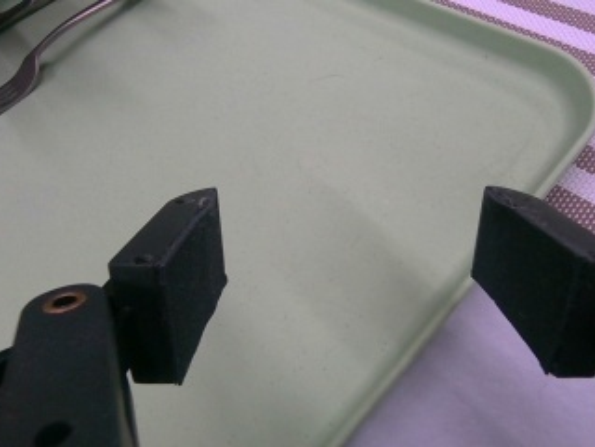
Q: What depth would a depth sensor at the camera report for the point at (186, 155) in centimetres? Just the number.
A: 19.4
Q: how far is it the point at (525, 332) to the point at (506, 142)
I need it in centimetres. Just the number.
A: 9.6
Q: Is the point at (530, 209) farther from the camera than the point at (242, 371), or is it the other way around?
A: point at (242, 371)
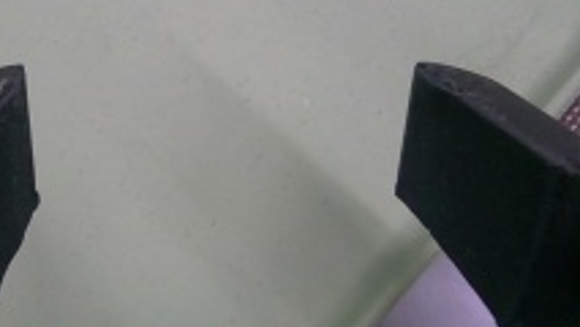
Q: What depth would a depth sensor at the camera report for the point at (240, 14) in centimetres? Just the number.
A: 16.0
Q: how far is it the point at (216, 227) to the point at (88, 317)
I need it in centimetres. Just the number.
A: 3.6
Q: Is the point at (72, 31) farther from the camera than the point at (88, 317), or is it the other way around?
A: point at (72, 31)
